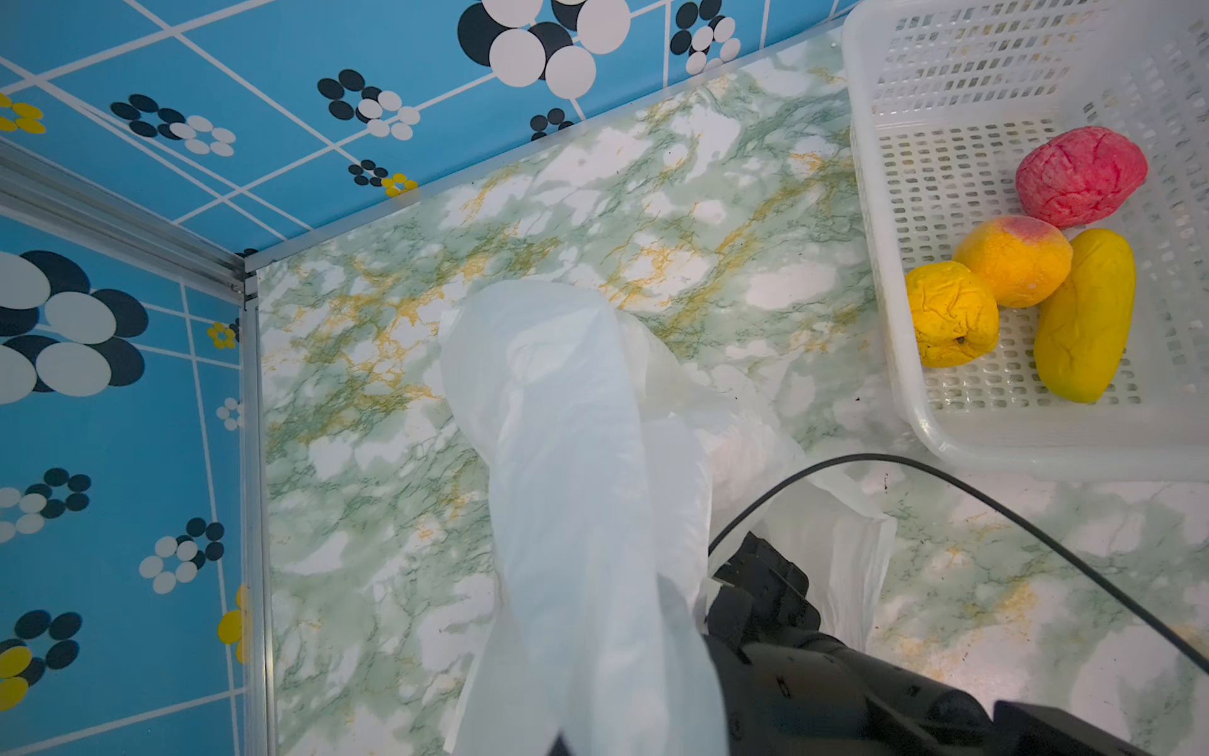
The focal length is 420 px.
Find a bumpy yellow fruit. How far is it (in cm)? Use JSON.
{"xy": [954, 313], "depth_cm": 30.4}
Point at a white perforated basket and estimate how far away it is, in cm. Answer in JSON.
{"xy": [971, 80], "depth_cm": 38.4}
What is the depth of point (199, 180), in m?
0.426
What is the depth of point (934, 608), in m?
0.317
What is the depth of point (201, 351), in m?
0.478
